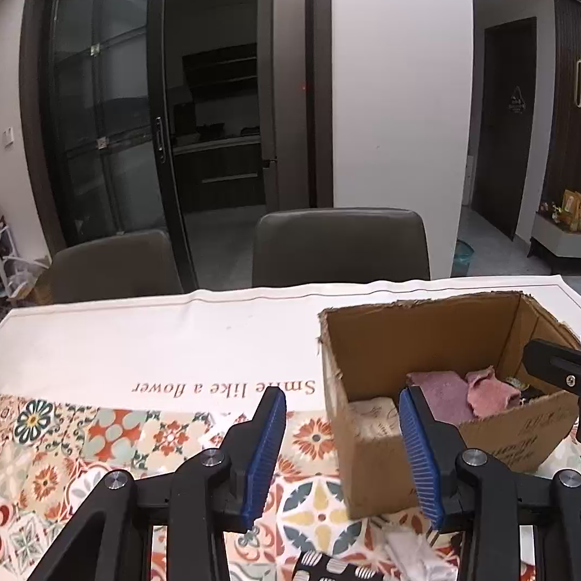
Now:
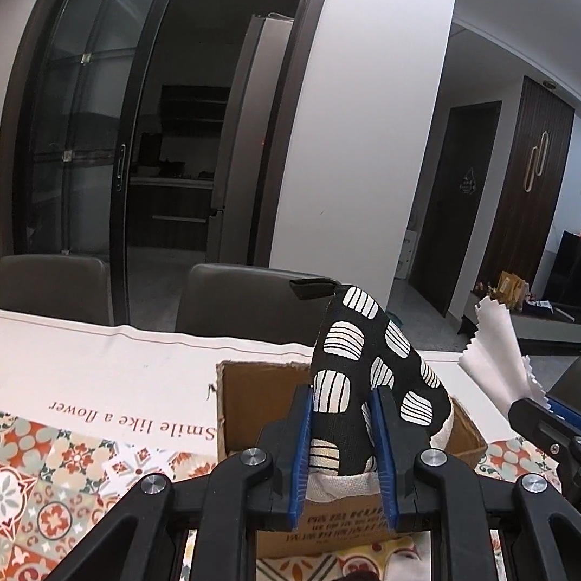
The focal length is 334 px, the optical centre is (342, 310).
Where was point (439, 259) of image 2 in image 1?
[500, 182]
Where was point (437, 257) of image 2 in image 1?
[497, 180]
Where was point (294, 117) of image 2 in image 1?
[331, 57]
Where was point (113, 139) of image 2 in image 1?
[145, 116]
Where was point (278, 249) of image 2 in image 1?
[339, 188]
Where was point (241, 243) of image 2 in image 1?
[301, 188]
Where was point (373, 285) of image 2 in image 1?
[441, 214]
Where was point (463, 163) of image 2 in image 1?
[509, 83]
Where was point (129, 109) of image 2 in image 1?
[155, 85]
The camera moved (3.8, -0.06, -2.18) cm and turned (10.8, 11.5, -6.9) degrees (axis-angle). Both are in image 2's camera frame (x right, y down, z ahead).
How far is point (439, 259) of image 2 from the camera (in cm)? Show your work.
Match in image 1: (500, 182)
Lens distortion: too large to triangulate
Depth by eye ≈ 327.2 cm
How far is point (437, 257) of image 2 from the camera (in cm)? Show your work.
Match in image 1: (497, 180)
Lens distortion: too large to triangulate
Depth by eye ≈ 330.1 cm
